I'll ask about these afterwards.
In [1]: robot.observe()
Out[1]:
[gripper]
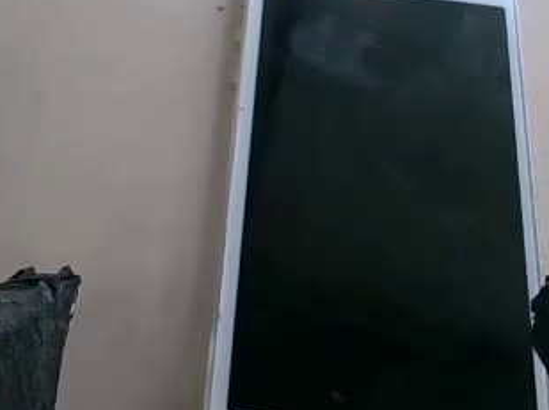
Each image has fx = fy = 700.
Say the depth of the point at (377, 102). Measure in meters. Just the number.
0.133
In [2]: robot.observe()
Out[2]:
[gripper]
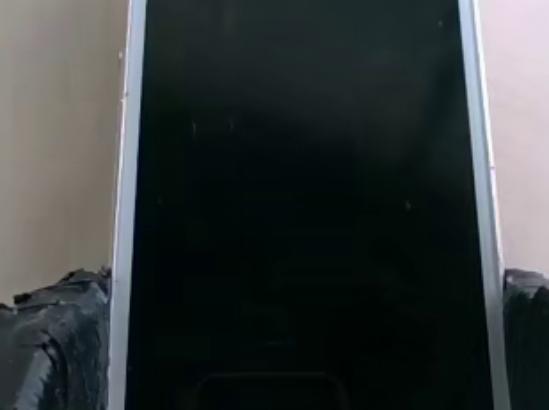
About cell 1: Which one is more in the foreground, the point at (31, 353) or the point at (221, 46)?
point at (31, 353)
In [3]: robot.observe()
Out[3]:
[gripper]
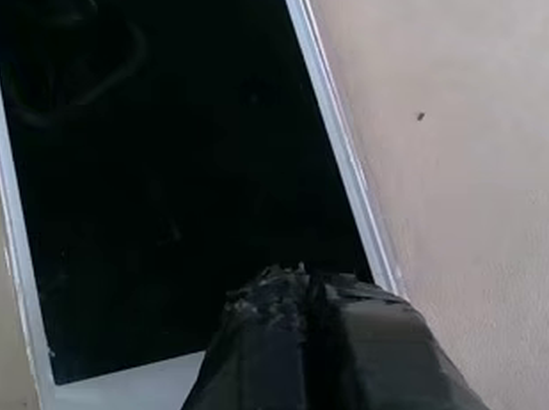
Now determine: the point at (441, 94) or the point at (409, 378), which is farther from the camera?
point at (441, 94)
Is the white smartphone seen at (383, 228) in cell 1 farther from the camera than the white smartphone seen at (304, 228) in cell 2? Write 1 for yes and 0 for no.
1
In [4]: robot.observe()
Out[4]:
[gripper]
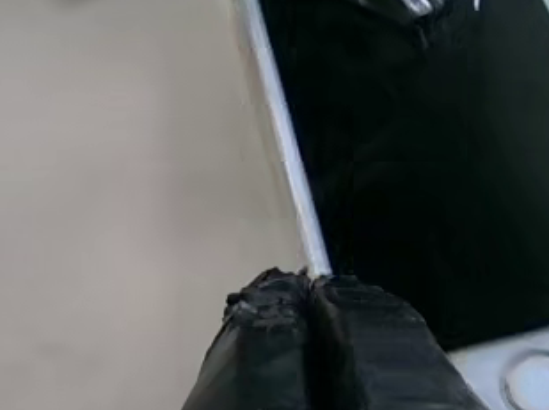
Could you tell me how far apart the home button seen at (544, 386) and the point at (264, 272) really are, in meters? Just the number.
0.046
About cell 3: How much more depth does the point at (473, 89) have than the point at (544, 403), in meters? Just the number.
0.022
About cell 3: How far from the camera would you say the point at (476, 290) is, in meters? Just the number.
0.125
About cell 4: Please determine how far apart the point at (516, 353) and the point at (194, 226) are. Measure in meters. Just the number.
0.059
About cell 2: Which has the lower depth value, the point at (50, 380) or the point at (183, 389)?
point at (50, 380)
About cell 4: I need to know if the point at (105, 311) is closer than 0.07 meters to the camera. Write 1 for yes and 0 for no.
0
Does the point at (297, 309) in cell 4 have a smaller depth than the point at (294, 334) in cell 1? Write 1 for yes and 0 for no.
1
